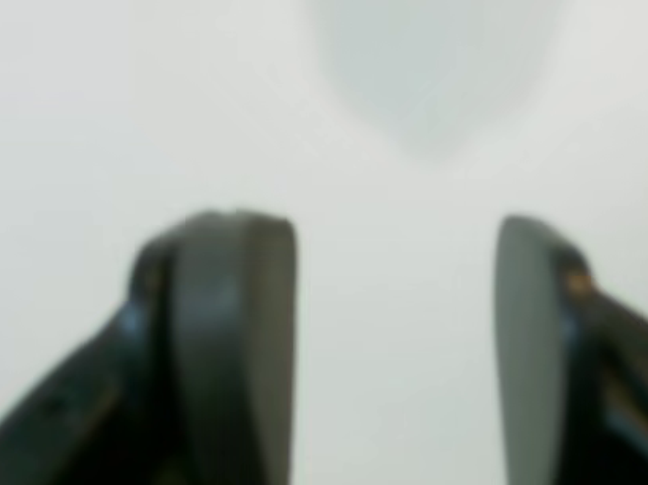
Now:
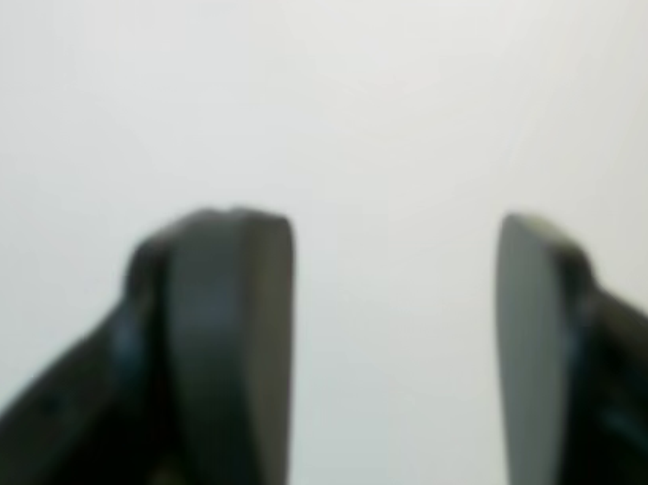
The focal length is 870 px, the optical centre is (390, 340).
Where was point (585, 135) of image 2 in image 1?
out of view
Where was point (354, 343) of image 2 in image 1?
out of view
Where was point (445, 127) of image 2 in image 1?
out of view
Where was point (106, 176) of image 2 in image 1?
out of view
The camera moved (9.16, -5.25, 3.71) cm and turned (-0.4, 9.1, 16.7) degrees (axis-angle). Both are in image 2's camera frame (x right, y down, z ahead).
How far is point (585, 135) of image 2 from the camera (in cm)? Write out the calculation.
In image 1: out of view, so can't triangulate
Estimated depth ≈ 26.2 cm
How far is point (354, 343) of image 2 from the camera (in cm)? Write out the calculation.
In image 1: out of view, so can't triangulate
Estimated depth ≈ 22.8 cm
